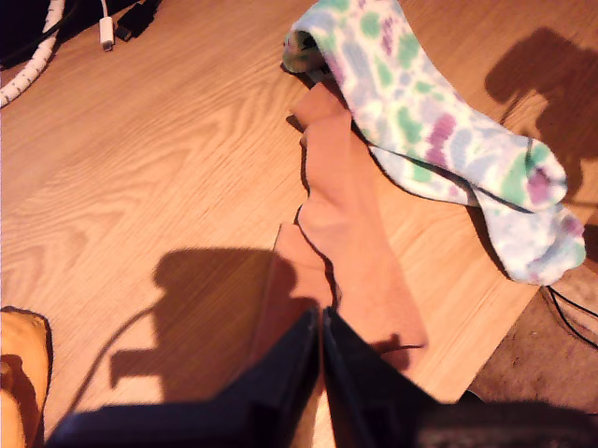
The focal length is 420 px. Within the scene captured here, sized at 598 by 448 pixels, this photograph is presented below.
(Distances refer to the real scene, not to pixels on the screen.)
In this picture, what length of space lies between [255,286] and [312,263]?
0.150 feet

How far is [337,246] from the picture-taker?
29.8 cm

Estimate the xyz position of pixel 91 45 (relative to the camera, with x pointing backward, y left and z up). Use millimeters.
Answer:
(-383, 193, 166)

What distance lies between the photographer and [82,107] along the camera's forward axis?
0.358 metres

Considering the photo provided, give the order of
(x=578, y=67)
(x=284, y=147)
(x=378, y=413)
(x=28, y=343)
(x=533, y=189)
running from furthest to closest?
(x=578, y=67) > (x=284, y=147) > (x=533, y=189) > (x=28, y=343) > (x=378, y=413)

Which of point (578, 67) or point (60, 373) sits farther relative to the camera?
point (578, 67)

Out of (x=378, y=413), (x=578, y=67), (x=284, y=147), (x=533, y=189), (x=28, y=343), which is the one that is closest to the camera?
(x=378, y=413)

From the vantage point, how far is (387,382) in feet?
0.283

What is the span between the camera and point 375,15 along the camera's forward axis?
1.036 feet

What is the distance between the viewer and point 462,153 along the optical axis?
315mm

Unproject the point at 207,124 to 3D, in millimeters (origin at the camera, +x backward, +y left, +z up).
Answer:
(-362, 83, 90)

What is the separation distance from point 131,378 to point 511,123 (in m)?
0.377

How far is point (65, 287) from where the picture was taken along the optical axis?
0.300m

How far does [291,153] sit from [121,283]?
0.167 metres

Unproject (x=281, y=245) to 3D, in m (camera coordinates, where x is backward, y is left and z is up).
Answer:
(-0.321, 0.018, -0.012)

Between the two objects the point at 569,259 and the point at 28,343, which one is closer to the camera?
the point at 28,343

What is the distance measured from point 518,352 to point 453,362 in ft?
2.820

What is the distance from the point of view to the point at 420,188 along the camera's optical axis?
0.341 meters

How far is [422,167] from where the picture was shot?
0.347 meters

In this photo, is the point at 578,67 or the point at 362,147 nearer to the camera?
the point at 362,147

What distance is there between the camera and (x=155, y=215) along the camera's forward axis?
32.7 centimetres

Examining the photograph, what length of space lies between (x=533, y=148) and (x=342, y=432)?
292mm

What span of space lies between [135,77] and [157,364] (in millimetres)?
246
